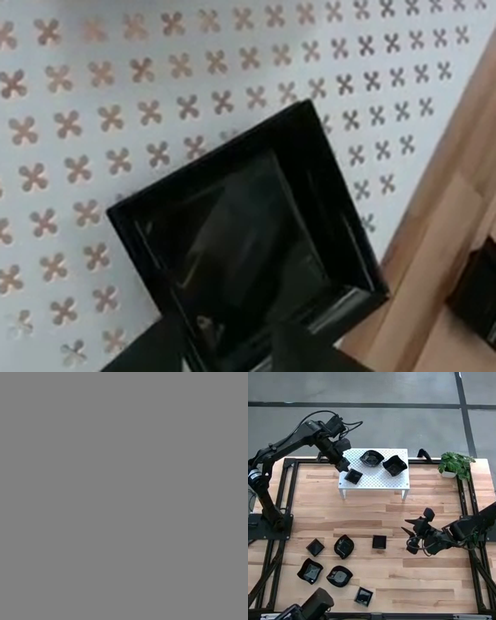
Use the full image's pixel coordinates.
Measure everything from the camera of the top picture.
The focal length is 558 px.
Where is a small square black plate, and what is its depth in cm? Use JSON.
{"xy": [244, 265], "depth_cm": 15.2}
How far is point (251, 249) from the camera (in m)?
0.153
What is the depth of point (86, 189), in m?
0.140
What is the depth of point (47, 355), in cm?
13.8
